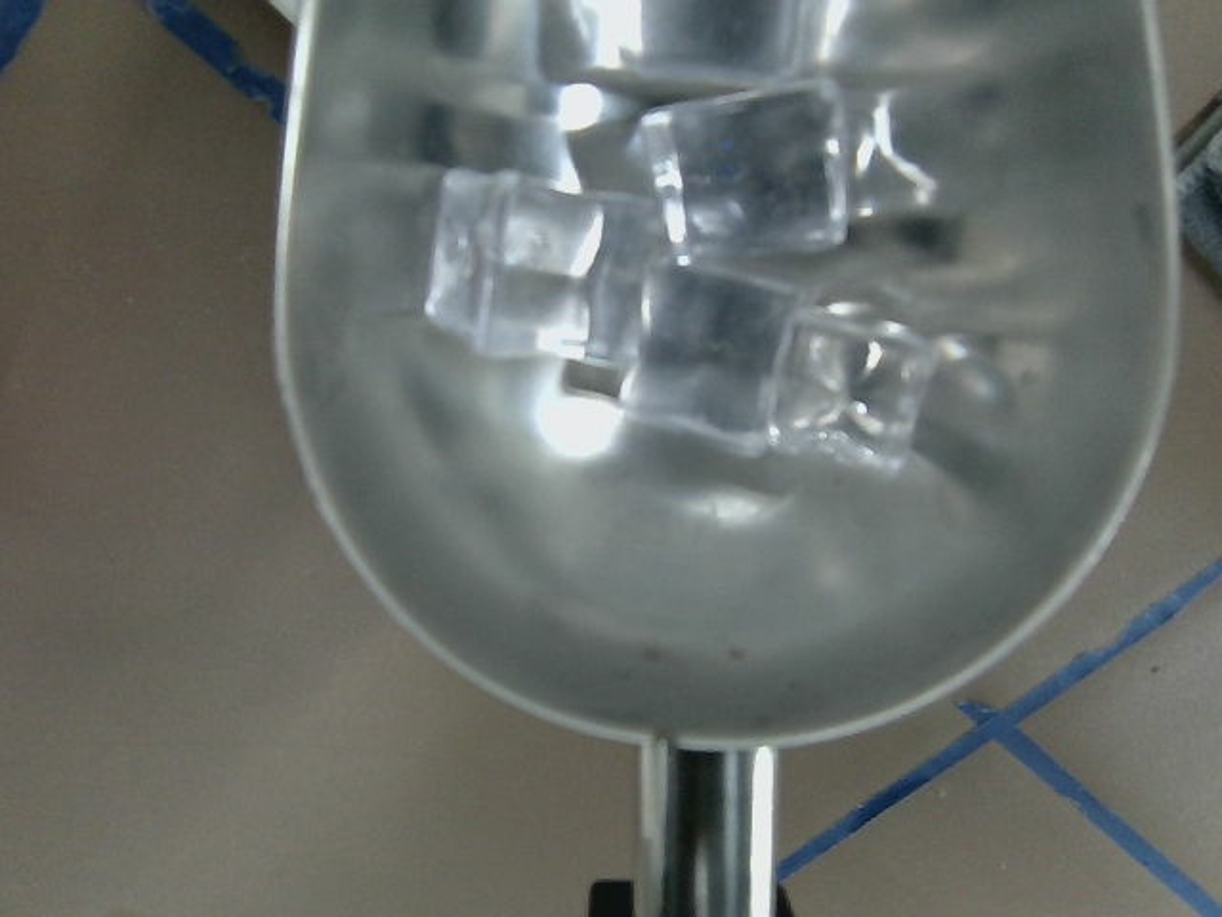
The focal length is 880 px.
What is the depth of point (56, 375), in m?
0.276
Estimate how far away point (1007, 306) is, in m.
0.136
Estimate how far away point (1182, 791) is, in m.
0.357
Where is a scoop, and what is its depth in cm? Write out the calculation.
Pixel: (724, 591)
Edges: (302, 458), (1150, 458)
Apparent size = 1150 - 302 = 848 px
Real size ~ 13.0 cm
Depth = focal length * real size / apparent size = 880 * 13.0 / 848 = 13.5 cm
